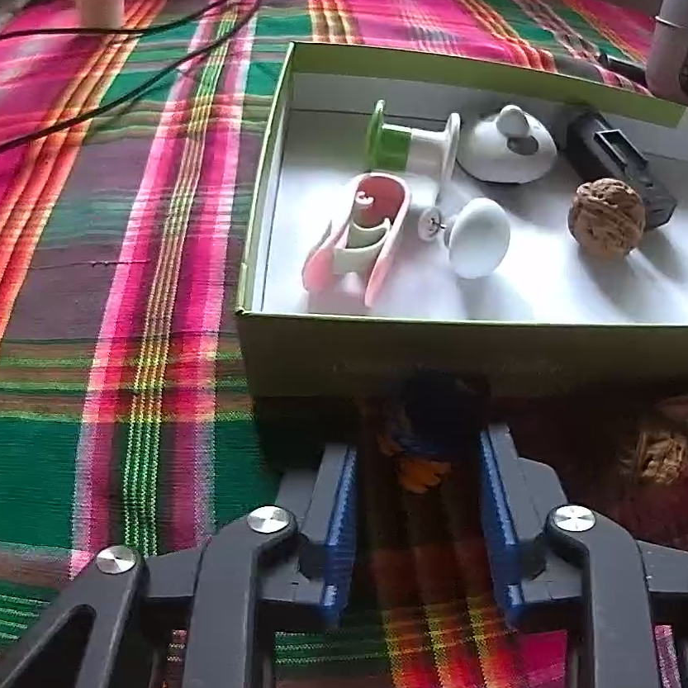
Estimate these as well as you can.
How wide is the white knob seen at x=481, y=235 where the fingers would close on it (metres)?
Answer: That'd be about 0.025 m.
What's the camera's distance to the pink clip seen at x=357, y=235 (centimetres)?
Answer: 15.4 cm, roughly.
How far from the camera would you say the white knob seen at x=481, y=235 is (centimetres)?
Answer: Looks like 15.5 cm.
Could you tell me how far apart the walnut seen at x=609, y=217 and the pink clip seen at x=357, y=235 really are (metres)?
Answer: Roughly 0.089 m.
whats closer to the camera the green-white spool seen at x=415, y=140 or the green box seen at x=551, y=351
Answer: Looks like the green box.
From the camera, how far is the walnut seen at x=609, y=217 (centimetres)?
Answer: The depth is 17.1 cm.
